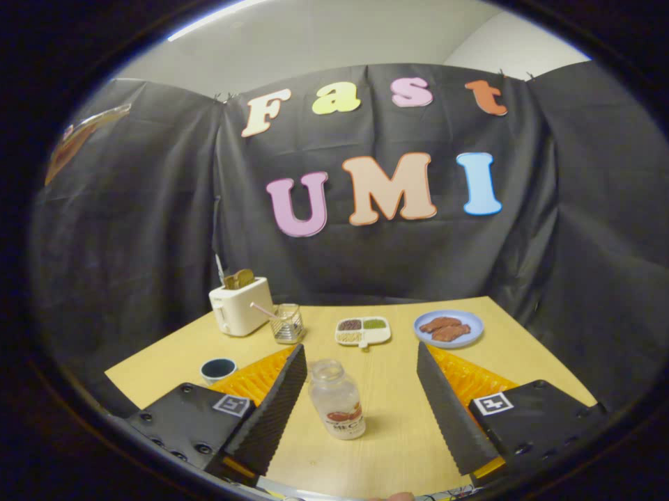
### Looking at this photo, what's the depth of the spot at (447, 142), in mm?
733

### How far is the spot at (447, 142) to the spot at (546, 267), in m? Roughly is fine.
0.76

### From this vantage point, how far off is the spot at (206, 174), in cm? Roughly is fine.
104

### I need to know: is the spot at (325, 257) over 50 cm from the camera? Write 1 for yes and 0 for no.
1

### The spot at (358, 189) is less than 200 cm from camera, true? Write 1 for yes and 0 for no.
1

